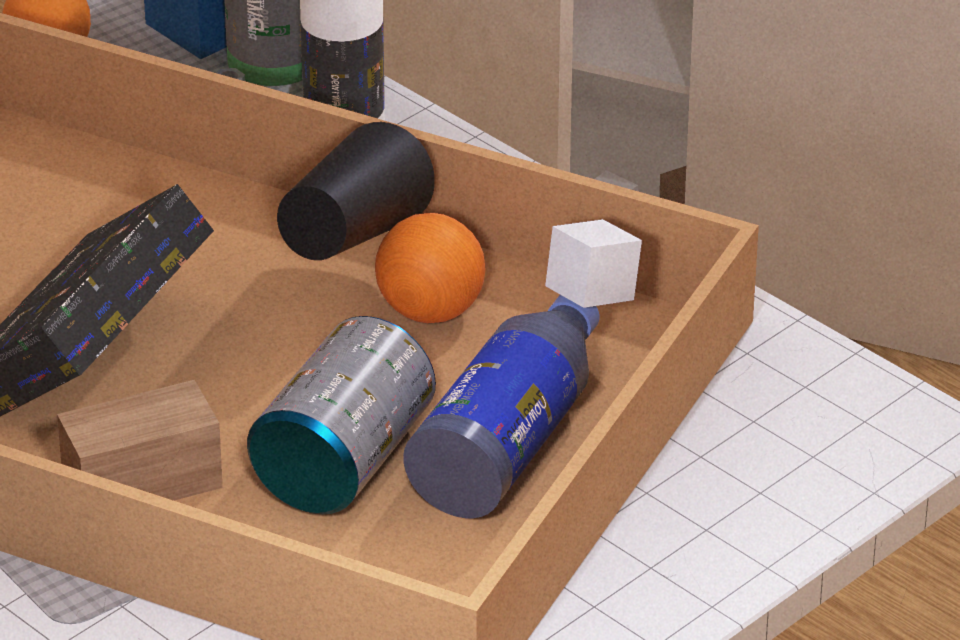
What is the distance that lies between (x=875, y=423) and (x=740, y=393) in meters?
0.086

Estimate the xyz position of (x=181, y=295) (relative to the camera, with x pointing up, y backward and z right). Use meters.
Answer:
(0.016, -2.430, -0.190)

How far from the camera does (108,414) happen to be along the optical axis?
2254mm

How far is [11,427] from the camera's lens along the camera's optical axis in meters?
2.324

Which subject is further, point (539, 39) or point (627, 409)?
point (539, 39)

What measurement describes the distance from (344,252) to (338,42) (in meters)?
0.148

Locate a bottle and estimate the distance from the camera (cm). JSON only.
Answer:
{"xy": [501, 410], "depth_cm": 224.1}

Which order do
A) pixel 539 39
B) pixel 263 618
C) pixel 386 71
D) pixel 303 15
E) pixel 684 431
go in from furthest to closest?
pixel 386 71 > pixel 539 39 > pixel 303 15 > pixel 684 431 > pixel 263 618

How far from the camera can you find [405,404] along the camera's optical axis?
2267 mm

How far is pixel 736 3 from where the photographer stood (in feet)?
11.613

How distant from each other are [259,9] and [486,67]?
98.0cm

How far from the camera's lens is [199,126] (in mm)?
2525

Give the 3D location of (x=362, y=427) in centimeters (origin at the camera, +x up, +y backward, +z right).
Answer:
(-6.3, -223.0, -6.9)

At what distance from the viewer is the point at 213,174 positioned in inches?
99.87

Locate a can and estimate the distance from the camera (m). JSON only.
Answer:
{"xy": [341, 415], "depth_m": 2.224}

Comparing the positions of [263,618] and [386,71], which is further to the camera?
[386,71]

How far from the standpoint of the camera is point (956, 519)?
137.94 inches

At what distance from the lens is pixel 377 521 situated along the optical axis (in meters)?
2.255

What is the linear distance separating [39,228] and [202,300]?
135mm
